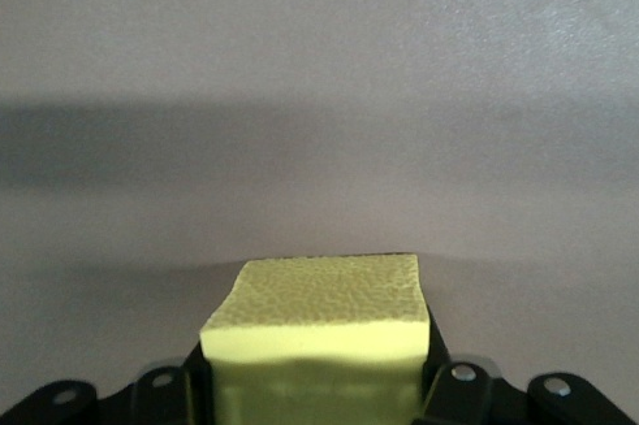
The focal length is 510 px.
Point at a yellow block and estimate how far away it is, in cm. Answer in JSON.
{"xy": [314, 346], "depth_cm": 12.6}
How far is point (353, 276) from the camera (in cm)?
16.1
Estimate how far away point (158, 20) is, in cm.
16.5
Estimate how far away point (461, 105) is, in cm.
17.1
